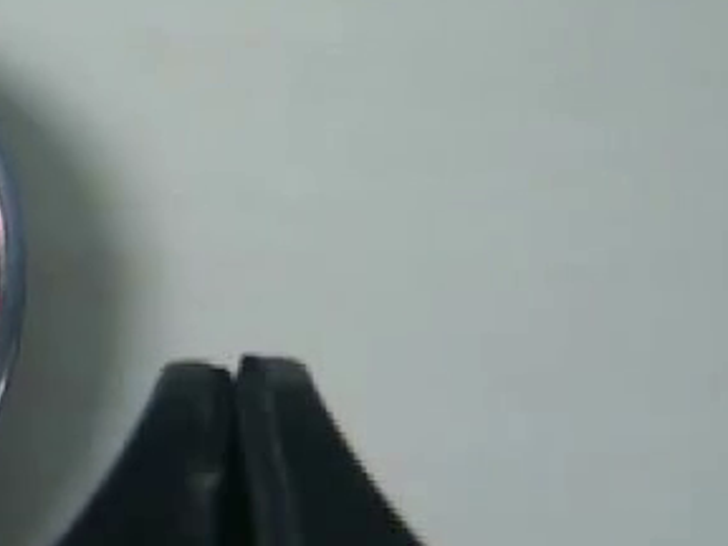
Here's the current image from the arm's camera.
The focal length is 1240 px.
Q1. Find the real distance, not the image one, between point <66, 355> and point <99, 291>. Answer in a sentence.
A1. Point <99, 291> lies at a distance from point <66, 355> of about 1.0 inches.

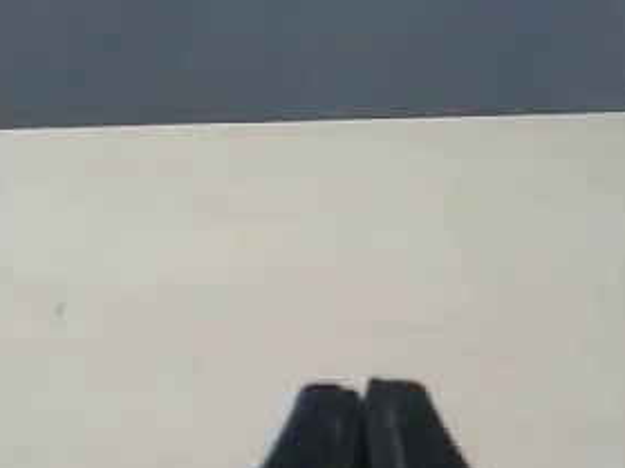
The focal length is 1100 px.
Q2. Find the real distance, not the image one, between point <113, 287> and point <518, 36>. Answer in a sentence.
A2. Point <518, 36> lies at a distance from point <113, 287> of about 19.8 inches.

